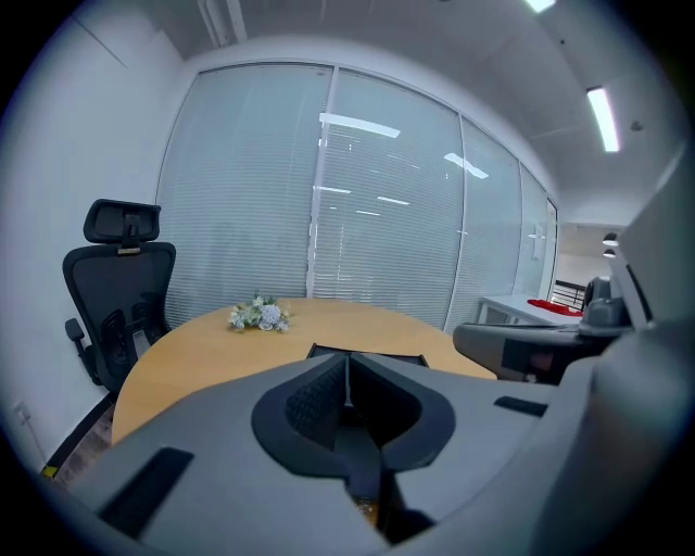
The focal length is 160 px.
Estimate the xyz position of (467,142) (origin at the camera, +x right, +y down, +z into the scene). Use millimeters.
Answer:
(1004, -1115, 950)

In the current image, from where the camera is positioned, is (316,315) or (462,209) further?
(462,209)

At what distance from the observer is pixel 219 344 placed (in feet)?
1.151

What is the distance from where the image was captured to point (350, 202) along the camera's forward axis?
0.859m

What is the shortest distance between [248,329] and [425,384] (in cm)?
53.1

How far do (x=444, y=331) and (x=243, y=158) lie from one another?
1809mm

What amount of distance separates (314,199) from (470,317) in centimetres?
154.7

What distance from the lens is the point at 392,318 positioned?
681 millimetres

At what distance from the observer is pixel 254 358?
0.334 meters

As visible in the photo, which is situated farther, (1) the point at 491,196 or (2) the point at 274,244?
(1) the point at 491,196

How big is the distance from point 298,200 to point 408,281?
818mm

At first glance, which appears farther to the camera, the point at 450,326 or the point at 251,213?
the point at 450,326

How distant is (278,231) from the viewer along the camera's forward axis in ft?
2.658

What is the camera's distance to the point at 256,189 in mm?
744

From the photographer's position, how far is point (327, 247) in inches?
34.54

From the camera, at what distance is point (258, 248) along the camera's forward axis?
80.2 cm

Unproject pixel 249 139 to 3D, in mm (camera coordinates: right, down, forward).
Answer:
(-542, -764, 673)
